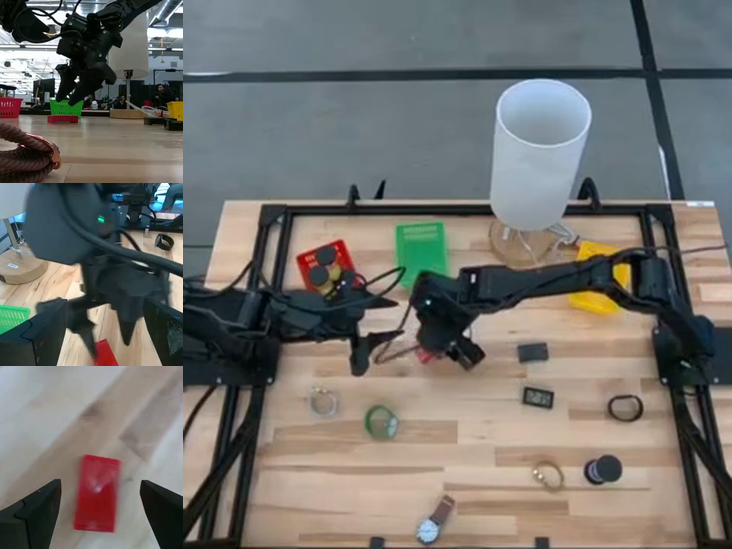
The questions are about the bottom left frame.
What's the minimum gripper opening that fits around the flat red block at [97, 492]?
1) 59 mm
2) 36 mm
2
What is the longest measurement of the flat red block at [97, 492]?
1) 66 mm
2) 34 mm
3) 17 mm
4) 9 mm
1
